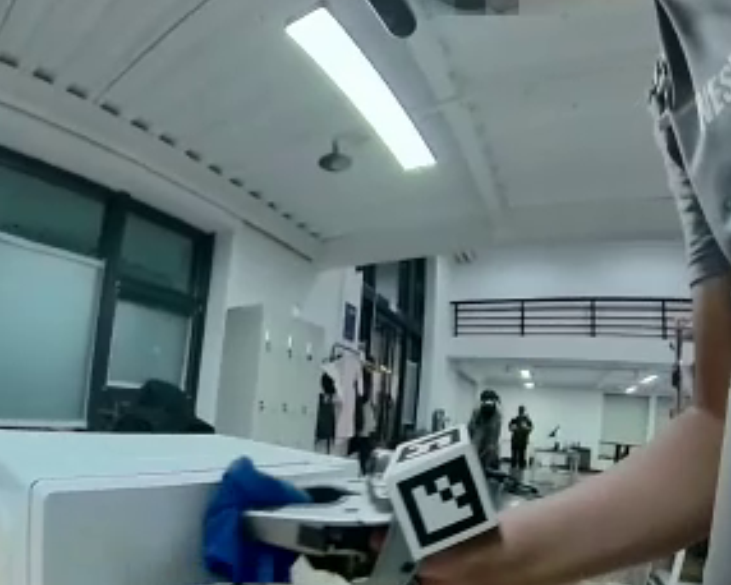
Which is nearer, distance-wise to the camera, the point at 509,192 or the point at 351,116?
the point at 351,116

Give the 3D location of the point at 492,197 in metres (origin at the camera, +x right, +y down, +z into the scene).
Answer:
(0.953, -0.717, 3.087)

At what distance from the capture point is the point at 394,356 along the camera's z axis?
5.593 metres

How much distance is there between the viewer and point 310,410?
10.915ft

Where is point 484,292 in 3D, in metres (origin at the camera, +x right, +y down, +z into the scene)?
(1.852, -0.033, 6.362)

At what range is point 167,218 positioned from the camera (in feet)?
9.939

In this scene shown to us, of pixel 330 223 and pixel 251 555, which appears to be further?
pixel 330 223

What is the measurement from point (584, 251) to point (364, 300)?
3.568 metres

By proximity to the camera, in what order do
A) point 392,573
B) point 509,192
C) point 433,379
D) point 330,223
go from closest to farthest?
point 392,573, point 509,192, point 330,223, point 433,379

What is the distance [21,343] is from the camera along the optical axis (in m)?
1.825

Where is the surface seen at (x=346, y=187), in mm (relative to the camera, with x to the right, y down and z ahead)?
(-139, -877, 3363)

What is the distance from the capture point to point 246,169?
10.016 feet

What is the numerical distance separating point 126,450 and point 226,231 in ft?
10.625

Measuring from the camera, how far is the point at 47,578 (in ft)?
0.464

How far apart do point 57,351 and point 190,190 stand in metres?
1.579

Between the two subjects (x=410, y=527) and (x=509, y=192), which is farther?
(x=509, y=192)

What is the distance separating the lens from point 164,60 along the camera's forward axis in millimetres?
1923

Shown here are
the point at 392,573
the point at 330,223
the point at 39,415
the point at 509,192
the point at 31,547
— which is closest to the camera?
the point at 31,547

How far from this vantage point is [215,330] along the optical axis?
307.7 centimetres

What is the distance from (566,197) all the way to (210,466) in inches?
141.14

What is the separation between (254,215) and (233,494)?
11.134 feet

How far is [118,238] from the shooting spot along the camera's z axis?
2.574 metres

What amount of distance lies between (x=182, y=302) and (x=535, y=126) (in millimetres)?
2890
